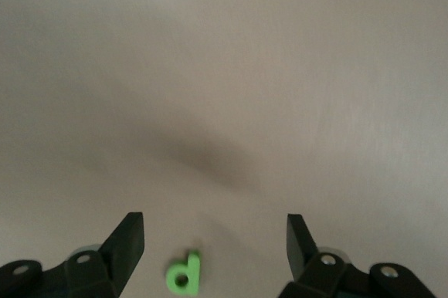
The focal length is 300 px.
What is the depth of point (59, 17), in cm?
19.6
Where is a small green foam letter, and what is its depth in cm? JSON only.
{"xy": [183, 273], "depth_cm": 21.9}
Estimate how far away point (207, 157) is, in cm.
20.9
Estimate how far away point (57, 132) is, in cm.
20.8
